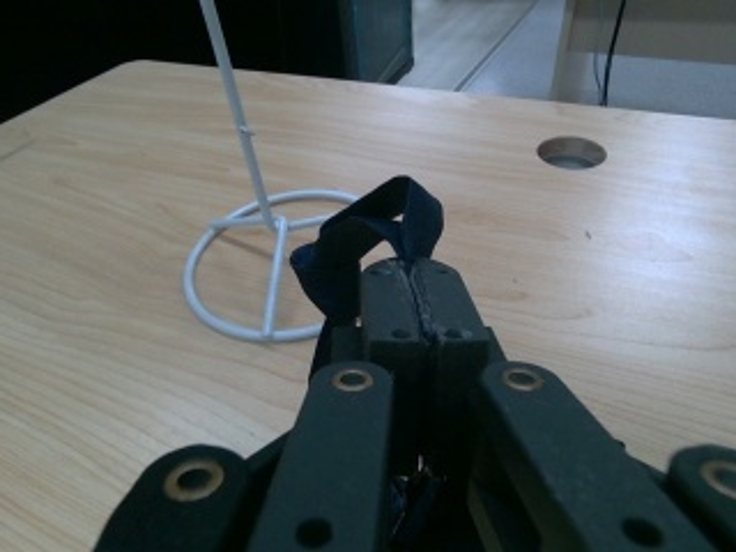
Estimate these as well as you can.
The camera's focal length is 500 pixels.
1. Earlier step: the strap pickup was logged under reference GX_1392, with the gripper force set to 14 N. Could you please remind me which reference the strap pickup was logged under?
The strap pickup was logged under reference GX_1392.
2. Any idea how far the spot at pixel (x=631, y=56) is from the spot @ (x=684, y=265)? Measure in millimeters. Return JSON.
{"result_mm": 1287}
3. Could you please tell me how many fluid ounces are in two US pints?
There are 32 US fluid ounces in two US pints.
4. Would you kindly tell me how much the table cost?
Sorry, the photo can't show its price.
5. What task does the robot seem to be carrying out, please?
The gripper seems to be holding a dark strap or ribbon near a stand, perhaps to hang it there.
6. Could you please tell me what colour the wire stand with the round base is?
The wire stand is white.
